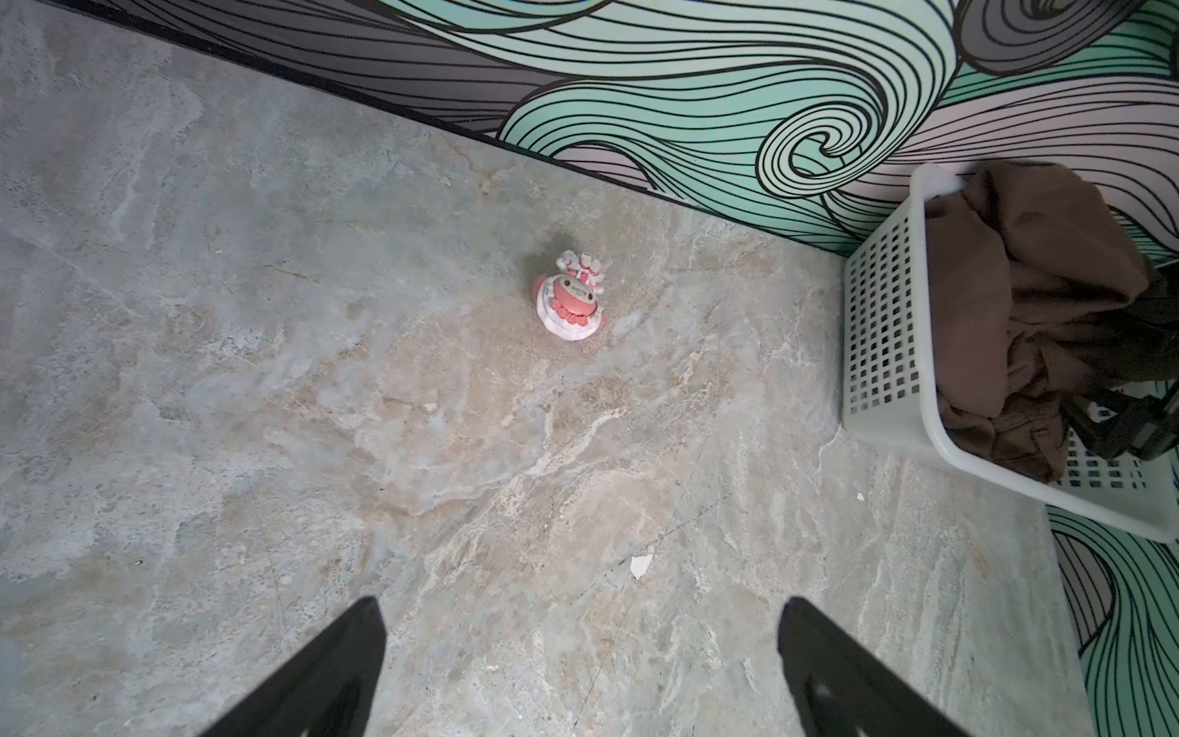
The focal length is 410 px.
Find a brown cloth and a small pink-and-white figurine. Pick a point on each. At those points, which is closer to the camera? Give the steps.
Brown cloth: at (1038, 262), depth ≈ 37.1 cm
Small pink-and-white figurine: at (567, 293), depth ≈ 30.0 cm
Comparison: 30.0 < 37.1
Closer to the camera: small pink-and-white figurine
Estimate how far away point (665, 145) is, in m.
0.376
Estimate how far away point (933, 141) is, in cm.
36.3
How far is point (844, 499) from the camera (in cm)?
39.7
